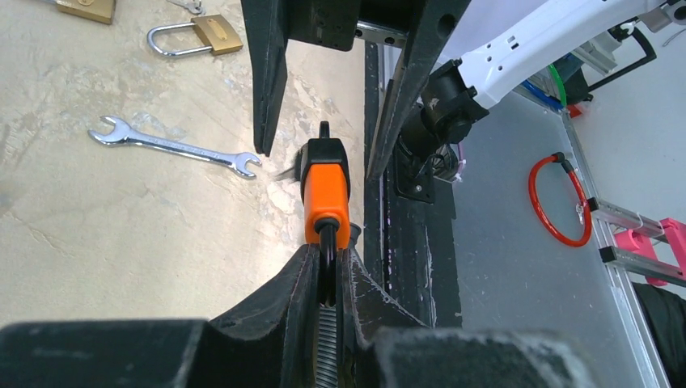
Query: For this photo, is the point at (149, 86) or the point at (49, 194) closer to the camera? Return JSON.
Result: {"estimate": "point at (49, 194)"}
Query: What is the distance between the camera and the point at (257, 91)? Use meters. Return JSON.
Result: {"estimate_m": 0.170}
Query: how far between the point at (149, 86) and the point at (49, 194)
Use meters. Return JSON.
Result: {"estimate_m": 0.161}
Query: Work out how far the point at (184, 139) is from the camera's viewpoint. Use meters. Return JSON.
Result: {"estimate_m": 0.395}
Query: How much more distant than the point at (622, 234) is the point at (585, 45)? Use meters. Return JSON.
Result: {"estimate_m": 0.417}
Query: Guess how far the point at (465, 290) is from the lens. Use meters. Return JSON.
Result: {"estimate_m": 0.489}
Query: How far is it from the point at (585, 45) over to the point at (184, 139)? Use meters. Return JSON.
Result: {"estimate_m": 1.365}
